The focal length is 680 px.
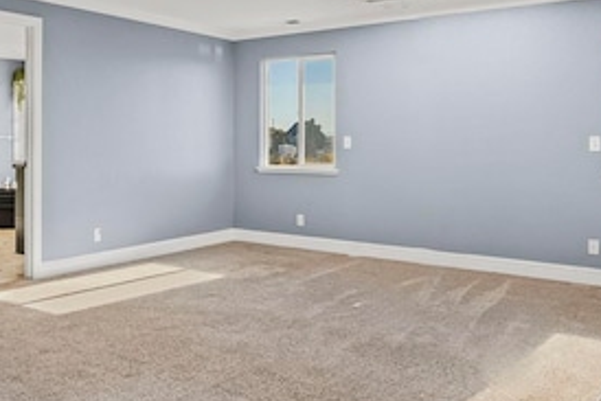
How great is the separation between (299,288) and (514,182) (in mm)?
2219

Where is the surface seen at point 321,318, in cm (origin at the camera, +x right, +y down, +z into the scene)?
(10, 76, 472)

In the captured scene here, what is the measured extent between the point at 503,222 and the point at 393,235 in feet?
3.40

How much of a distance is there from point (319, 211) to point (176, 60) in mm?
2216

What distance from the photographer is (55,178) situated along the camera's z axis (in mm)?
5612

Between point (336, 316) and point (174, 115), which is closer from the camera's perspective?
point (336, 316)

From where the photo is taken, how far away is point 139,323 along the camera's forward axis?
4.36m

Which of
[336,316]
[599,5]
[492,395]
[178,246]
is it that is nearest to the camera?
[492,395]

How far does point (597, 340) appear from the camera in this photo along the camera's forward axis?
15.0 feet

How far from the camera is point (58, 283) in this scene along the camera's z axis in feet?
17.6

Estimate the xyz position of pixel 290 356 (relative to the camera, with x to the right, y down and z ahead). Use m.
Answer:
(-0.08, 0.84, 3.90)

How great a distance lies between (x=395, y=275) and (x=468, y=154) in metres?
1.33

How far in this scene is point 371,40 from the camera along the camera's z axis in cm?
701

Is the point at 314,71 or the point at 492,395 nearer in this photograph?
the point at 492,395

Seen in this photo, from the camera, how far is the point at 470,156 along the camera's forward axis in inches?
261

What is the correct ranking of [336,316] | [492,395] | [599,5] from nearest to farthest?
1. [492,395]
2. [336,316]
3. [599,5]

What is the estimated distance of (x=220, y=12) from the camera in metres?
6.48

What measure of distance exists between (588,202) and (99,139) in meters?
4.20

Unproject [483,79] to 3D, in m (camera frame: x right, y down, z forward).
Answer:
(1.60, -1.12, 6.50)

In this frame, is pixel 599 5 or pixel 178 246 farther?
pixel 178 246

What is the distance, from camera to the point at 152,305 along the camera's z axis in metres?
4.82

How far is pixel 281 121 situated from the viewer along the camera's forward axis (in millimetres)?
7799

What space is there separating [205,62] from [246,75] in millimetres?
608
